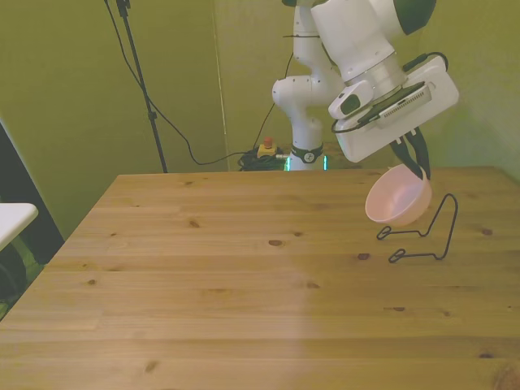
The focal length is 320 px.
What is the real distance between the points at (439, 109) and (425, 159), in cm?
8.4
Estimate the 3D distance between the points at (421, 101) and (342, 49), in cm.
15.4
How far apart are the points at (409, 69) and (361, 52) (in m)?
0.095
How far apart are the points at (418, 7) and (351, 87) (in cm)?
15.3
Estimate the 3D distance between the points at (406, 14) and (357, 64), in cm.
12.0
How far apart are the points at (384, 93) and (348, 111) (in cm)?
5.8
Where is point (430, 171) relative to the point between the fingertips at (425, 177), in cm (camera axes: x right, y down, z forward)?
0.1, -0.9, -1.4
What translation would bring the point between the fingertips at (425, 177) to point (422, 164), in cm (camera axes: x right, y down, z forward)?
-1.3, -2.1, -1.8
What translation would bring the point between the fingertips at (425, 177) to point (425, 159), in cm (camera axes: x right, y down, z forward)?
-1.1, -2.9, -2.1
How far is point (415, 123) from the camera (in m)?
0.523
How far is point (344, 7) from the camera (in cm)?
45.5
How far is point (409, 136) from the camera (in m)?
0.537
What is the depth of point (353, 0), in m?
0.453
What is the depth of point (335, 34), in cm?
47.3
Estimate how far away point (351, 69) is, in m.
0.492
